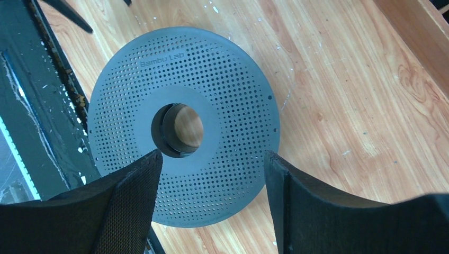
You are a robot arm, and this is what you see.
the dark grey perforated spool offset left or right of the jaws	left by 3.5 centimeters
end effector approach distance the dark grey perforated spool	10.3 centimeters
